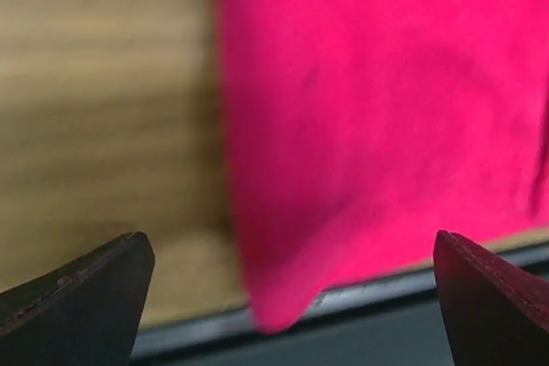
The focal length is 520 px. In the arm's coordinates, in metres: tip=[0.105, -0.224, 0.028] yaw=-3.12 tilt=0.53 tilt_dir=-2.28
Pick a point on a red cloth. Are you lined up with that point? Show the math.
Red cloth: at (485, 50)
Going straight down, the gripper lands at: (278, 223)
Gap right in the picture ~ 0.068 m
Gap up in the picture ~ 0.047 m
Picture right, in the arm's axes = (cos(yaw), sin(yaw)) = (cos(-3.12), sin(-3.12)) = (-1.000, -0.022)
Picture up, in the arm's axes = (-sin(yaw), cos(yaw)) = (0.022, -1.000)
Move = gap right * picture right + gap up * picture up = 0.068 * (-1.000, -0.022) + 0.047 * (0.022, -1.000) = (-0.067, -0.048) m
New position = tip + move = (0.105, -0.224) + (-0.067, -0.048) = (0.038, -0.272) m
Distance to move = sqrt((-0.067)**2 + (-0.048)**2) = 0.082 m
Lined up (within 0.02 m)? 0.082 >= 0.02, so no
